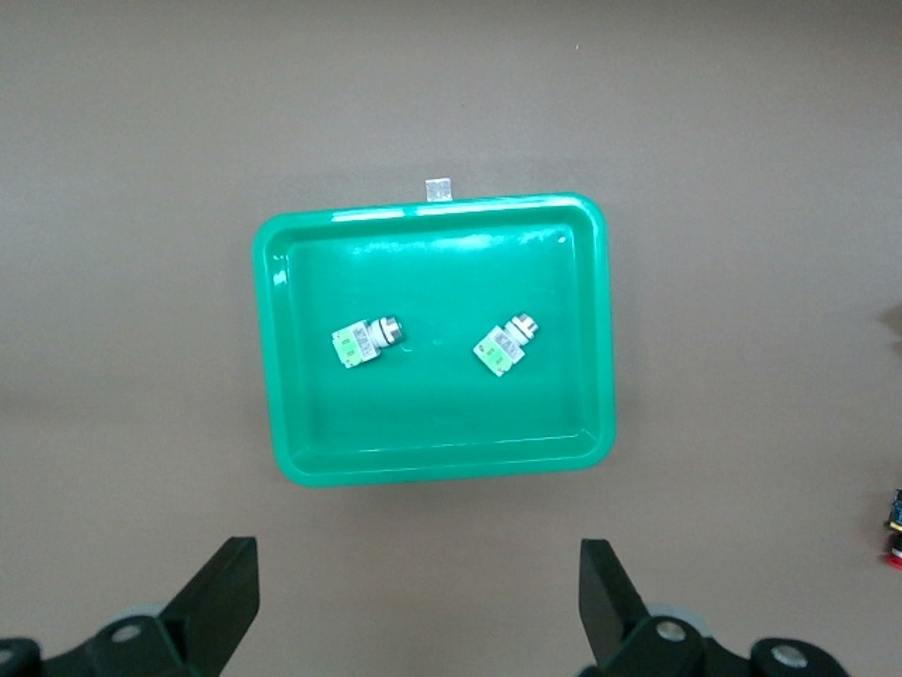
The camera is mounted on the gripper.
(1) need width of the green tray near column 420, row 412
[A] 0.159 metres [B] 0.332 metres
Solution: [B] 0.332 metres
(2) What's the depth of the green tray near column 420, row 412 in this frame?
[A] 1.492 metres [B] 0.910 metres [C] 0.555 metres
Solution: [C] 0.555 metres
